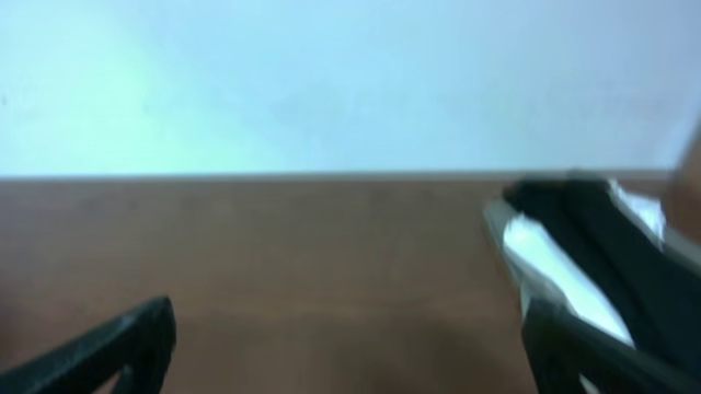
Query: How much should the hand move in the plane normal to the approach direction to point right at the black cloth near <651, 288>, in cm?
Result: Move the gripper 31.7 centimetres to the right and 17.1 centimetres down.
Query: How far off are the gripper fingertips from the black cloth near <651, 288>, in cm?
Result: Around 42.5 centimetres, I'd say.
